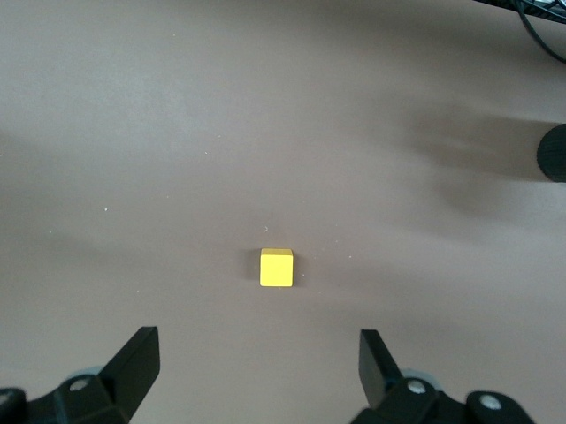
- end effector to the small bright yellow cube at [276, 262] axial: 14.0 inches
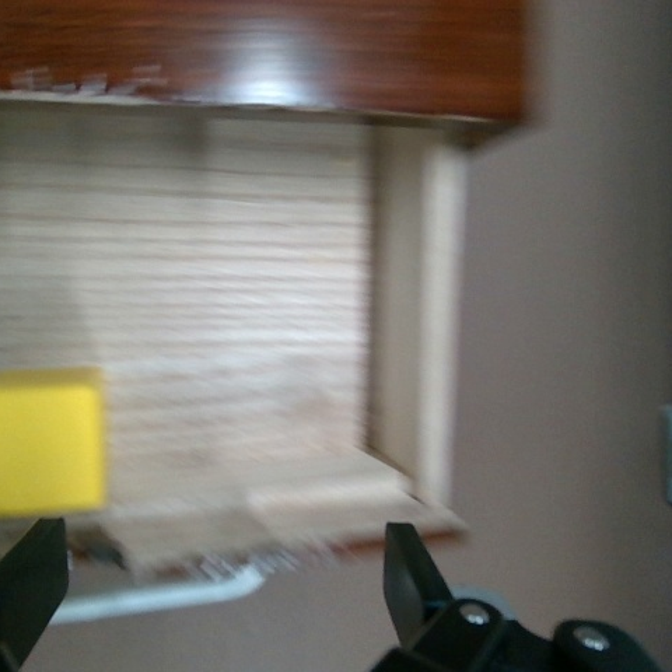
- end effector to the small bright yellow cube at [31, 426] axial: 1.2 inches
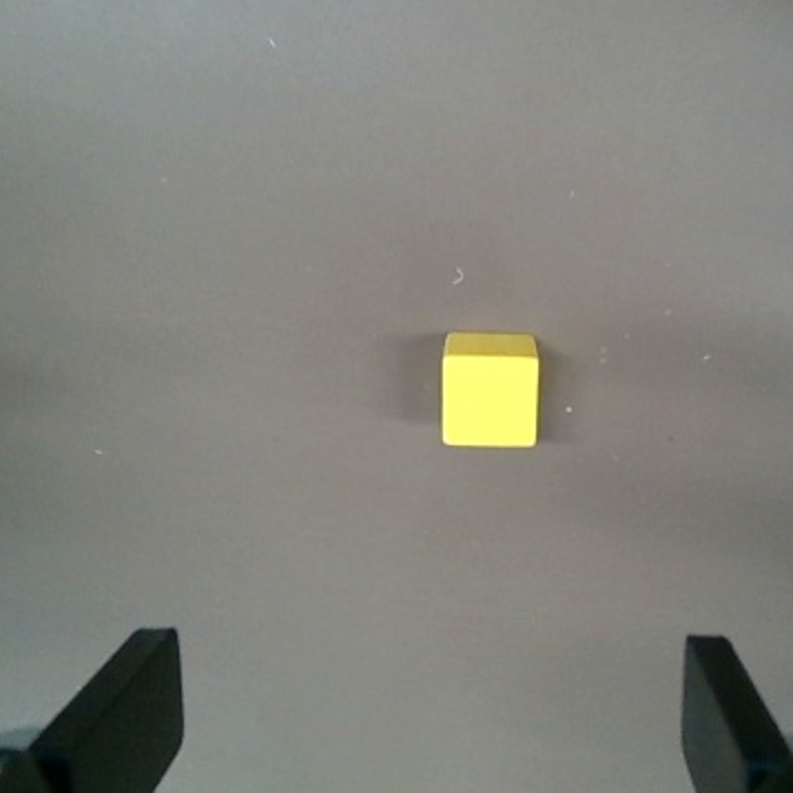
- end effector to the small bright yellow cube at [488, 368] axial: 11.2 inches
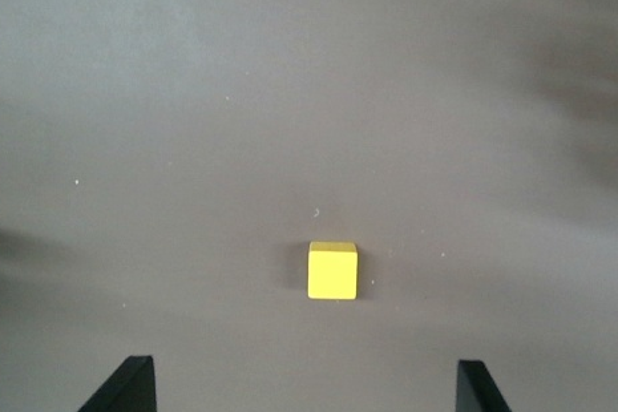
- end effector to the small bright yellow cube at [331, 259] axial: 14.1 inches
